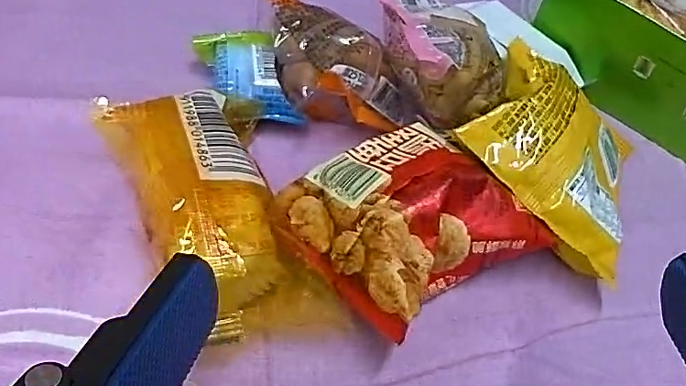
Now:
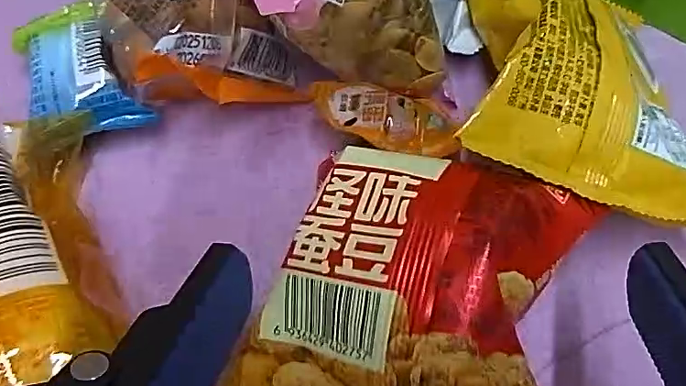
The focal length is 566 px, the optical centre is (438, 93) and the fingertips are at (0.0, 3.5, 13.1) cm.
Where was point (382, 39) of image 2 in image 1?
[471, 105]
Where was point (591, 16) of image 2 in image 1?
[575, 105]
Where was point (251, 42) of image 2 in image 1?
[383, 88]
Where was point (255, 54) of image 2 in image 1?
[384, 97]
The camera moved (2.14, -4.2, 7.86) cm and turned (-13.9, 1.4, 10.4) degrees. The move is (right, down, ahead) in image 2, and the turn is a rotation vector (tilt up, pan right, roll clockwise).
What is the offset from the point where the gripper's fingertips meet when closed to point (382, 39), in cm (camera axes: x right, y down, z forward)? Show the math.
In image 1: (471, 105)
Lens distortion: small
Without the rotation = (471, 105) rotated by (13.9, -1.4, -10.4) degrees = (447, -39)
Parallax in y = -39 - 39 = -78 px
Pixels from centre = -39 - 93 = -132 px
Depth = (focal length * move down - pixels from centre * move ahead) / parallax = (566 * (-4.2) - (-132) * 7.86) / (-78) = (-2377.2 - (-1037.52)) / (-78) = -1339.68 / (-78) = 17.2 cm
Right of the camera = (x - centre x) * depth / focal length = (382 - 438) * 17.2 / 566 = -1.7 cm
Down from the camera = (y - centre y) * depth / focal length = (39 - 93) * 17.2 / 566 = -1.6 cm
From the fingertips = (right, down, depth) - fingertips = (-1.7, -1.6, 17.2) - (0.0, 3.5, 13.1) = (-1.7, -5.1, 4.1) cm
Between the fingers? no
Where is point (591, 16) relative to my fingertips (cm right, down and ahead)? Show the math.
In image 1: (575, 105)
Lens distortion: small
Without the rotation = (575, 105) rotated by (13.9, -1.4, -10.4) degrees = (552, -58)
Parallax in y = -58 - 16 = -74 px
Pixels from centre = -58 - 93 = -151 px
Depth = (focal length * move down - pixels from centre * move ahead) / parallax = (566 * (-4.2) - (-151) * 7.86) / (-74) = (-2377.2 - (-1186.86)) / (-74) = -1190.34 / (-74) = 16.1 cm
Right of the camera ~ 4.5 cm
Down from the camera ~ -2.3 cm
From the fingertips = (right, down, depth) - fingertips = (4.5, -2.3, 16.1) - (0.0, 3.5, 13.1) = (4.5, -5.8, 3.0) cm
Between the fingers? no
